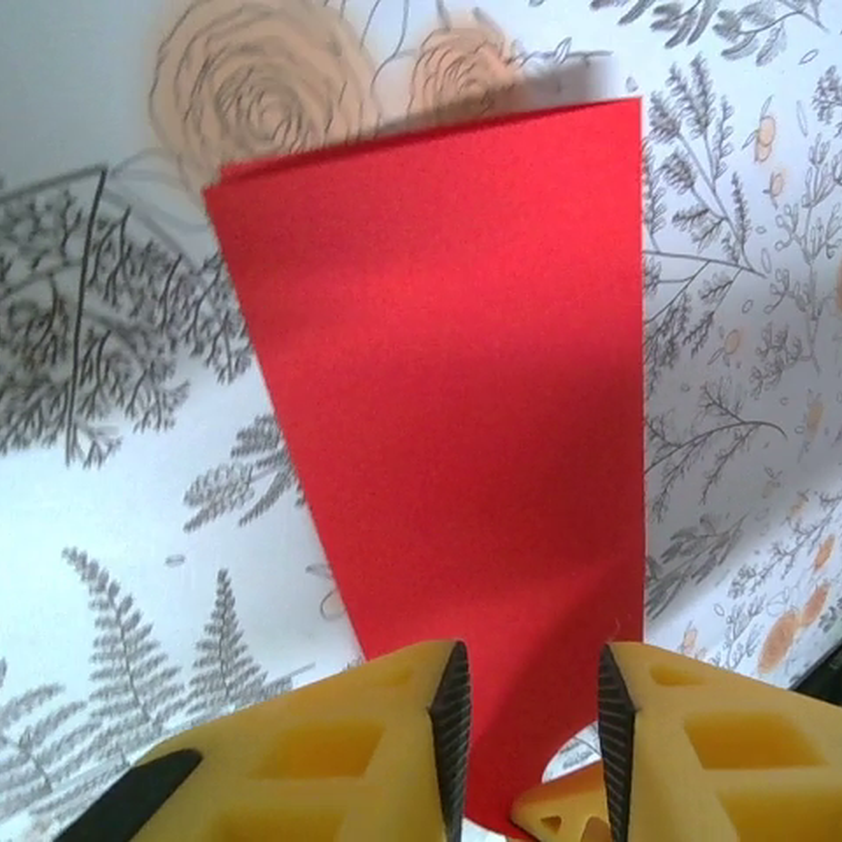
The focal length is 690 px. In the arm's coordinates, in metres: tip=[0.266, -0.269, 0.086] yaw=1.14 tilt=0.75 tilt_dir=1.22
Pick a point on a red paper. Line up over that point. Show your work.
Red paper: at (439, 285)
Going straight down, the gripper lands at: (296, 492)
Offset right in the picture: about 0.035 m
Offset up in the picture: about 0.039 m
Picture right, in the arm's axes = (cos(yaw), sin(yaw)) = (cos(1.14), sin(1.14)) = (0.418, 0.909)
Picture up, in the arm's axes = (-sin(yaw), cos(yaw)) = (-0.909, 0.418)
Move = offset right * picture right + offset up * picture up = 0.035 * (0.418, 0.909) + 0.039 * (-0.909, 0.418) = (-0.021, 0.048) m
New position = tip + move = (0.266, -0.269) + (-0.021, 0.048) = (0.245, -0.221) m
Length of the move = sqrt((-0.021)^2 + 0.048^2) = 0.052 m
Lined up to begin with (within 0.02 m)? 0.052 >= 0.02, so no
